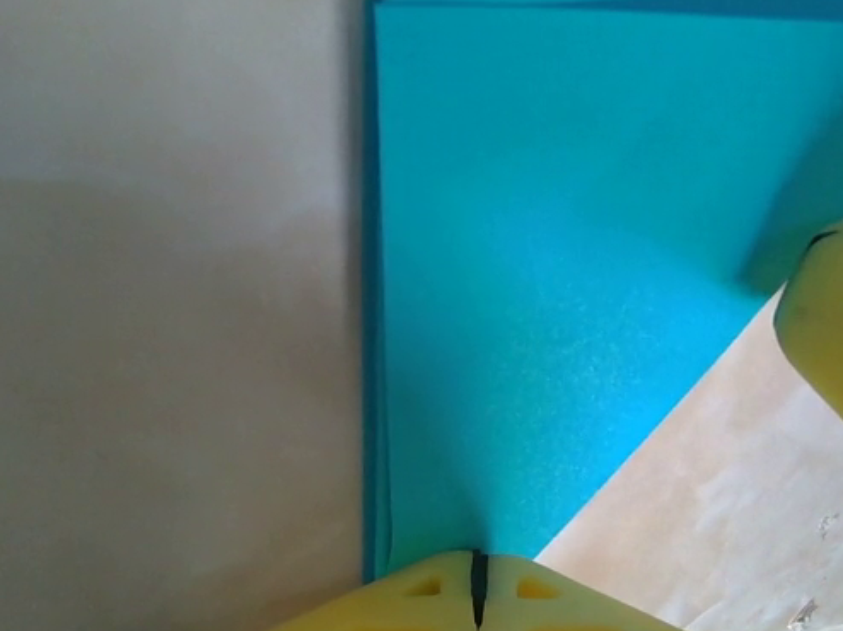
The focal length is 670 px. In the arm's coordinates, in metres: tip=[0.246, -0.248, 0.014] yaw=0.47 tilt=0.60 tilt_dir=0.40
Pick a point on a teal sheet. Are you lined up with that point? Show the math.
Teal sheet: at (599, 178)
Where the gripper would land if lowered vertically: (475, 586)
Offset right in the image ≈ 0.015 m
Offset up in the image ≈ 0.055 m
Image right, in the arm's axes = (cos(yaw), sin(yaw)) = (cos(0.47), sin(0.47)) = (0.892, 0.453)
Image up, in the arm's axes = (-sin(yaw), cos(yaw)) = (-0.453, 0.892)
Move = offset right × image right + offset up × image up = 0.015 × (0.892, 0.453) + 0.055 × (-0.453, 0.892) = (-0.012, 0.056) m
Target = tip + move = (0.246, -0.248) + (-0.012, 0.056) = (0.234, -0.192) m
Distance to move = √((-0.012)² + 0.056²) = 0.057 m
Lined up (within 0.02 m)? 0.057 ≥ 0.02, so no
